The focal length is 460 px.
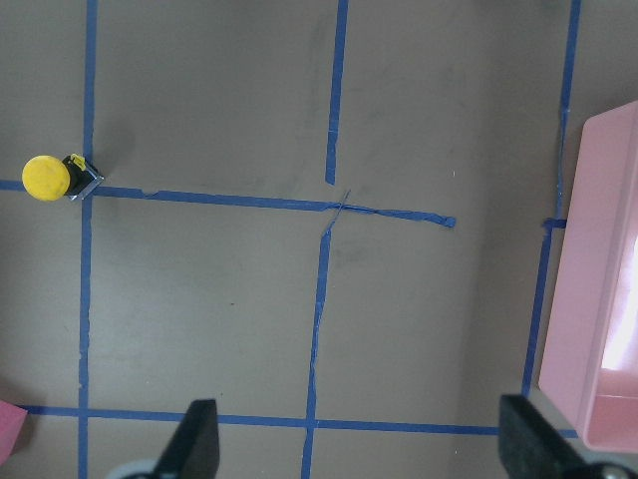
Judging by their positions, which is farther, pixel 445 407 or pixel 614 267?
pixel 445 407

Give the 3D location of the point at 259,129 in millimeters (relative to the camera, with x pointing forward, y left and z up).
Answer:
(463, 61, 112)

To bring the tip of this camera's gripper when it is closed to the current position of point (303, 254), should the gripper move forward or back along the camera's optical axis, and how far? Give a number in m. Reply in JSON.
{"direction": "forward", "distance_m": 0.320}

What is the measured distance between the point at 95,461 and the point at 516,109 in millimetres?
580

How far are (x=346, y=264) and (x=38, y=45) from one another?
37.1cm

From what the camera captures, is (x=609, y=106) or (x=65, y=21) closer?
(x=65, y=21)

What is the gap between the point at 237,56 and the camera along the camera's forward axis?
45.4 cm

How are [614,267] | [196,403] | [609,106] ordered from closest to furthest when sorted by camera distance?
[196,403], [614,267], [609,106]

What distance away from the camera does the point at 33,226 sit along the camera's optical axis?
0.466 metres

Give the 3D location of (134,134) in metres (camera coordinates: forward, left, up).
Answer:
(0.459, 0.185, 0.106)

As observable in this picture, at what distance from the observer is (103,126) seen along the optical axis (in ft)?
1.499

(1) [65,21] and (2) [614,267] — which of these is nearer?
(2) [614,267]

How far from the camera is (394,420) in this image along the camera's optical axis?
1.664 ft

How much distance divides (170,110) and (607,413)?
21.83 inches

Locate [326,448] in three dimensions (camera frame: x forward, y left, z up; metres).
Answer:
(0.508, -0.007, -0.228)

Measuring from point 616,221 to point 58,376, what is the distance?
1.850ft

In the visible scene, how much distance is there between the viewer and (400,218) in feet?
1.575

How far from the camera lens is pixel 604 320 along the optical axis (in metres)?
0.401

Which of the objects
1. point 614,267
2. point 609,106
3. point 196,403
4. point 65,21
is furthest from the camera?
point 609,106

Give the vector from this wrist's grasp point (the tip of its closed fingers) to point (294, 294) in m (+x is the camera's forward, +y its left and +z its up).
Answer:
(0.325, 0.039, 0.002)

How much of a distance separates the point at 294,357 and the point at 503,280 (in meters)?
0.238

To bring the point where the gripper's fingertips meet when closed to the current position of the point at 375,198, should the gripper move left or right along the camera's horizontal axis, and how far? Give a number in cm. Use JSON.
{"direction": "right", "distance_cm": 4.4}

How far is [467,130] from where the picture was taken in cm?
47.2

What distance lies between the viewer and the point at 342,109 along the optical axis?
46.4cm

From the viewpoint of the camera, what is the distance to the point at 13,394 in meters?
0.486

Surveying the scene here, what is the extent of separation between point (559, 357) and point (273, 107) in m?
0.383

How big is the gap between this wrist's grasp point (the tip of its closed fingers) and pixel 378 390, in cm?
36.1
